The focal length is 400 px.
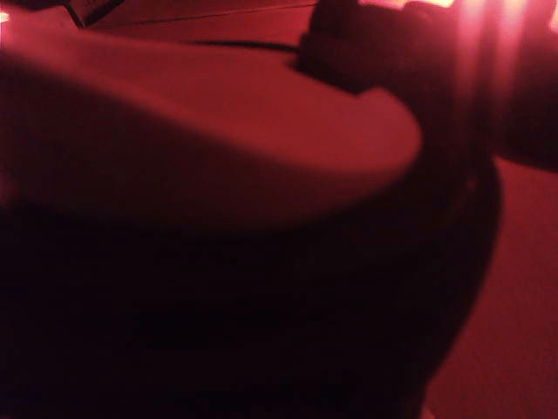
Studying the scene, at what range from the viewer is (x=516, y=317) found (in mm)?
257

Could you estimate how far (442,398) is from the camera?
218 mm

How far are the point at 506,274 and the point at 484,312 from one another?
0.138ft

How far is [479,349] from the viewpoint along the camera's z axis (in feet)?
0.788

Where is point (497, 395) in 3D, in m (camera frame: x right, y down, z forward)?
(0.116, 0.102, 0.217)

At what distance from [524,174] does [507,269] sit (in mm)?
141

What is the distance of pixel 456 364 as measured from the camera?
23.4 cm

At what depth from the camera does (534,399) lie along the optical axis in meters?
0.214

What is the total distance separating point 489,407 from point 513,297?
8.7 cm

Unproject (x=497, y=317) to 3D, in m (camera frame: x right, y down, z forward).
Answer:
(0.138, 0.070, 0.258)

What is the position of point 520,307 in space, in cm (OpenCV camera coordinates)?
(15.6, 6.6, 26.3)

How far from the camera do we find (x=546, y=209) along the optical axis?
339 millimetres

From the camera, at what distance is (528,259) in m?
0.296

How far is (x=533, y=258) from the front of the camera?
296 millimetres

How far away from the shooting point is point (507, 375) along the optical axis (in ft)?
0.741

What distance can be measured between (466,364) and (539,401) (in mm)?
39

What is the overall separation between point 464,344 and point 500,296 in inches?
2.00
